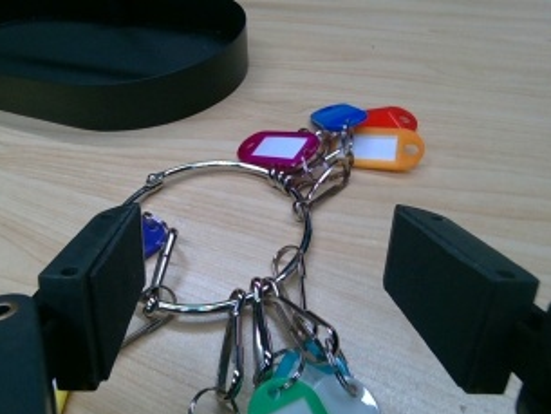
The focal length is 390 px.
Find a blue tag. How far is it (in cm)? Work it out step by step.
Position in the image: (338, 116)
Endpoints: (316, 124), (361, 109)
Size in the image = √((361 − 316)² + (124 − 109)²) = 47 px
Real size ≈ 2.3 cm
Distance from the camera = focal length × real size ÷ size in the image = 390 × 2.3 ÷ 47 = 19.1 cm
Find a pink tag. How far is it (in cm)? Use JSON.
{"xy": [273, 149], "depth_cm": 19.2}
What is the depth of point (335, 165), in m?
0.184
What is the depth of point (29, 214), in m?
0.189
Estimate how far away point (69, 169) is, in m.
0.212
